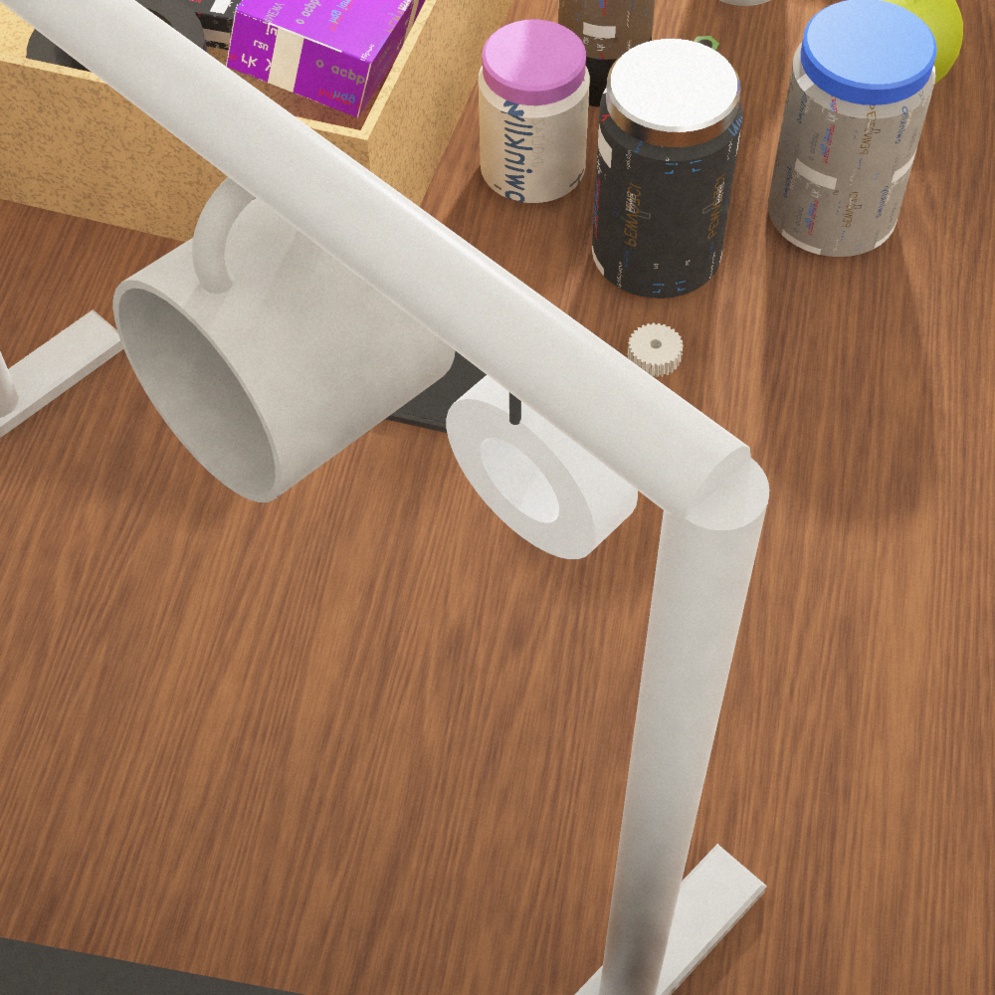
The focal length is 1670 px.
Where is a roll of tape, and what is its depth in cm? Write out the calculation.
Pixel: (524, 486)
Endpoints: (447, 412), (607, 534)
Apparent span = √((607 - 447)² + (534 - 412)²) = 201 px
Physical span ≈ 6.1 cm
Distance from the camera = focal length × physical span / apparent span = 1670 × 6.1 / 201 = 50.7 cm
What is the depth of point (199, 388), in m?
0.590
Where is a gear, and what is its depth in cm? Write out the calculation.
Pixel: (656, 349)
Endpoints: (628, 350), (682, 350)
Apparent span = 682 - 628 = 54 px
Physical span ≈ 3.1 cm
Distance from the camera = focal length × physical span / apparent span = 1670 × 3.1 / 54 = 95.9 cm
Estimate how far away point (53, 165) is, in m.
0.993
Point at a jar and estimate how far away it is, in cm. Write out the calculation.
Pixel: (665, 167)
Endpoints: (660, 297), (674, 39)
Apparent span = √((674 - 660)² + (297 - 39)²) = 258 px
Physical span ≈ 14.8 cm
Distance from the camera = focal length × physical span / apparent span = 1670 × 14.8 / 258 = 95.8 cm
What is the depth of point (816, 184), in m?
0.953
